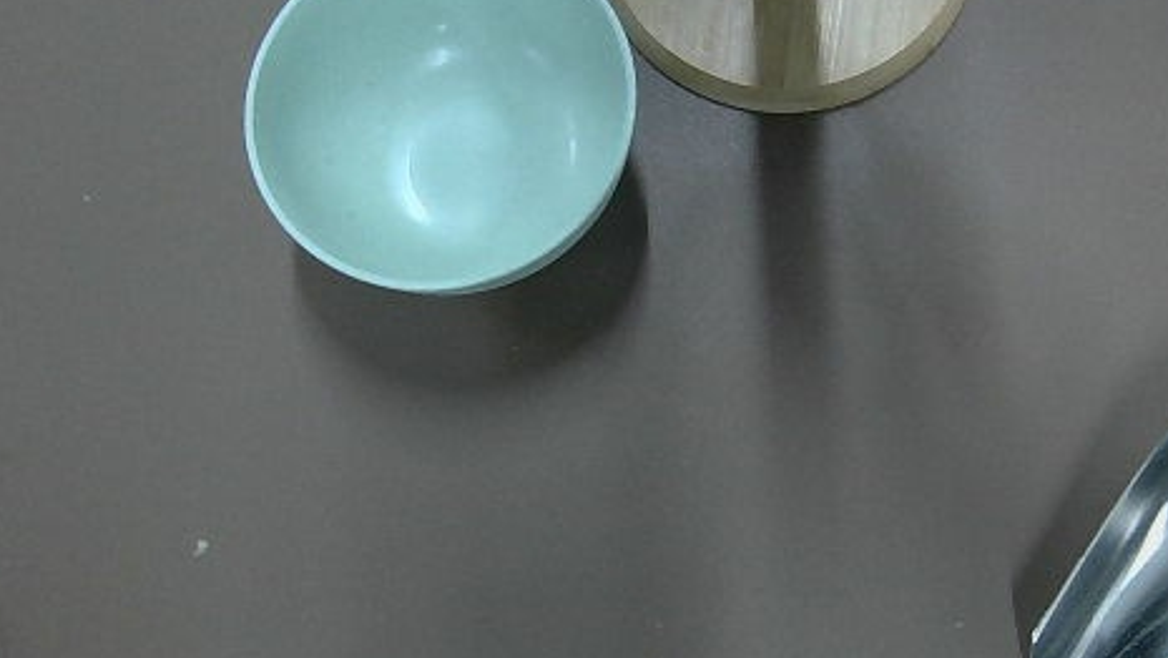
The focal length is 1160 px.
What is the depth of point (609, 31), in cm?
40.1
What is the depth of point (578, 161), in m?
0.427
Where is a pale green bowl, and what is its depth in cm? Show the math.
Pixel: (440, 96)
Endpoints: (247, 109), (634, 109)
Apparent span = 634 - 247 = 387 px
True span: about 13.3 cm
Depth = focal length * true span / apparent span = 1160 * 13.3 / 387 = 39.9 cm
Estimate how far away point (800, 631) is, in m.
0.410
